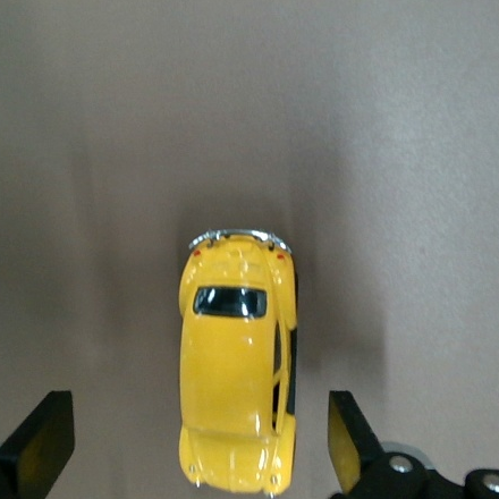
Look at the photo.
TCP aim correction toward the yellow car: 1 centimetre to the right, 4 centimetres up
